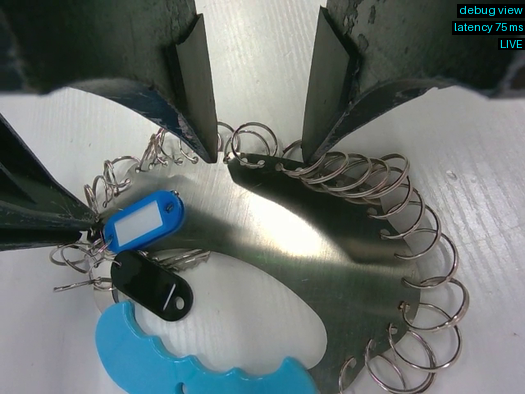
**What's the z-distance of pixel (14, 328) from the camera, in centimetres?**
The z-distance from the camera to pixel (14, 328) is 19.5 cm.

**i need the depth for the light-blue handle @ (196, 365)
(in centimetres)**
The camera sees the light-blue handle @ (196, 365) at a depth of 14.0 cm.

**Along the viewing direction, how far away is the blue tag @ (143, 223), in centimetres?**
In camera coordinates, the blue tag @ (143, 223) has a depth of 16.6 cm.

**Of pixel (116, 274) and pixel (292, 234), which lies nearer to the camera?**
Of pixel (116, 274) and pixel (292, 234), nearest the camera position is pixel (292, 234).

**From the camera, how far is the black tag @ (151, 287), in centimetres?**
The estimated depth of the black tag @ (151, 287) from the camera is 15.8 cm.

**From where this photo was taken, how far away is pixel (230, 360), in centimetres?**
Pixel (230, 360) sits 13.8 cm from the camera.

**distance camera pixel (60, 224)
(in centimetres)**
Pixel (60, 224) lies at roughly 15.8 cm from the camera.

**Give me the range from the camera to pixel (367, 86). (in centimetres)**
From where the picture was taken, pixel (367, 86) is about 6.7 cm away.

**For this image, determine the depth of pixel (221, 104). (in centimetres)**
Pixel (221, 104) appears at a camera distance of 18.1 cm.

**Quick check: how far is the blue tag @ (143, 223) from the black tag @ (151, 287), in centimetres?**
The segment joining the blue tag @ (143, 223) and the black tag @ (151, 287) has a length of 3.3 cm.

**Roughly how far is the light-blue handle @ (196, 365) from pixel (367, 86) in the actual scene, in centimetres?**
The Euclidean distance from the light-blue handle @ (196, 365) to pixel (367, 86) measures 13.1 cm.

